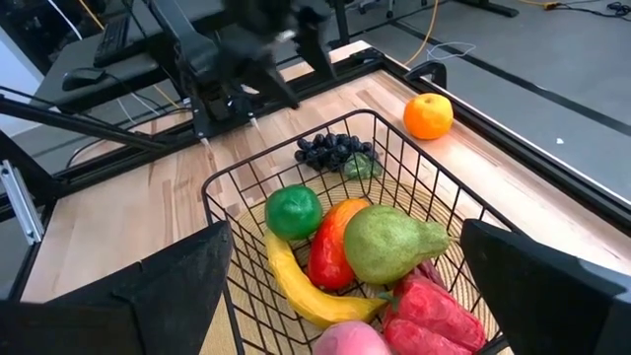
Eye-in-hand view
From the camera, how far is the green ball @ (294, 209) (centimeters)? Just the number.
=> 35.2
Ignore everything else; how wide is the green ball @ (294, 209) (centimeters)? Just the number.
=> 6.6
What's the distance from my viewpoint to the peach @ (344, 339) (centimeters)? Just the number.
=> 25.2
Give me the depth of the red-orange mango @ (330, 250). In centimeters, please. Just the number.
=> 34.4
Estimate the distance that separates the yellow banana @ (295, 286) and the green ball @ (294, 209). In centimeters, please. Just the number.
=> 8.2
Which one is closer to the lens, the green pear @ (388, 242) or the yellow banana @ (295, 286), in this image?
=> green pear
